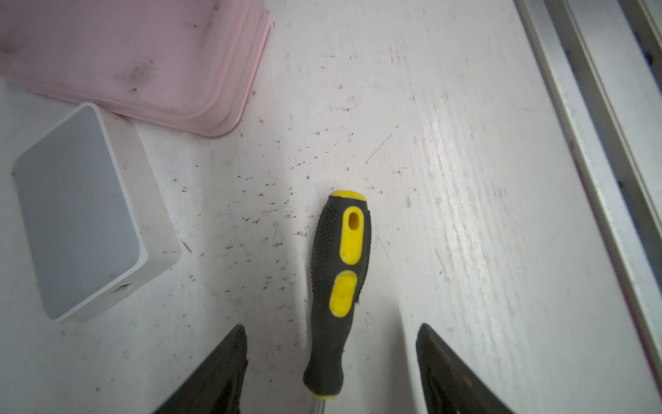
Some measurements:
(1) Is the screwdriver near (339, 272) inside 12 millimeters of the manipulator's finger tips?
A: No
B: Yes
Solution: A
